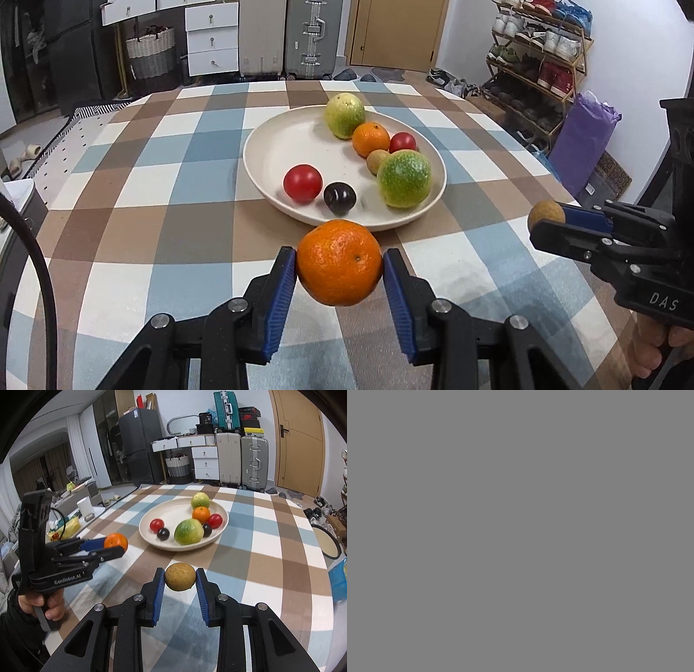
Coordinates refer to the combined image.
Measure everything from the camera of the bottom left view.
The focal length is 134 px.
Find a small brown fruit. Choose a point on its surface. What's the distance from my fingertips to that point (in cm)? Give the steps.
Where the fingertips would meet: at (180, 576), depth ≈ 12.9 cm
Small brown fruit: at (180, 576), depth ≈ 11.0 cm
Forward = object depth - fingertip depth = 11.0 - 12.9 = -1.9 cm
Right of the fingertips ≈ -0.1 cm
Down from the fingertips ≈ -0.5 cm
Distance = √(forward² + right² + down²) = √((-1.9)² + (-0.1)² + (-0.5)²) = 2.0 cm
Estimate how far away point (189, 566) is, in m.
0.119
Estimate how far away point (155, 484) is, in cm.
210.4
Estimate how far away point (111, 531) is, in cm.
34.3
